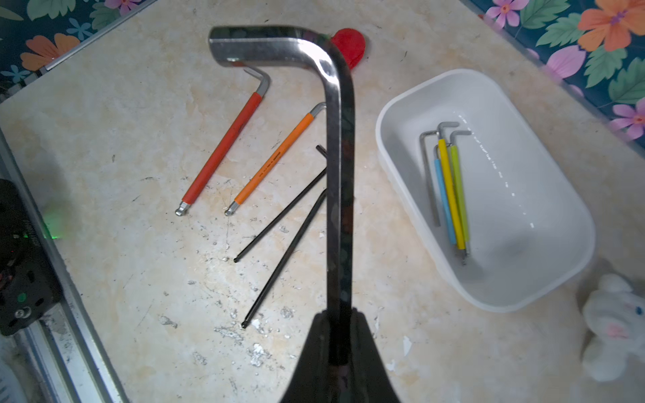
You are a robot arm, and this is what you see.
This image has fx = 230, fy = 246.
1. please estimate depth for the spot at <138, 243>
approx. 312 millimetres
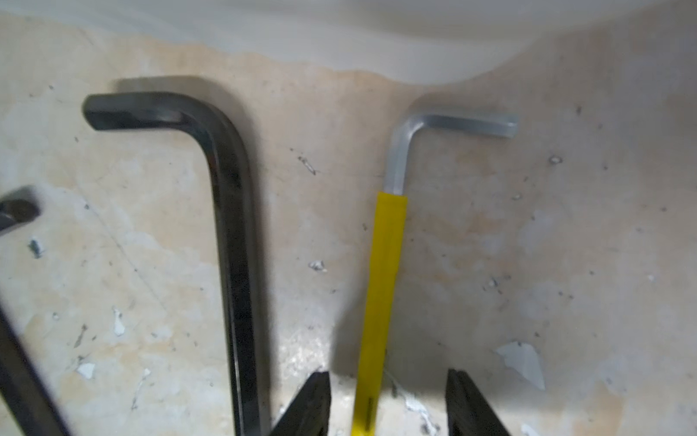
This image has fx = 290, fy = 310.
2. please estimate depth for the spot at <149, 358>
approx. 112 millimetres
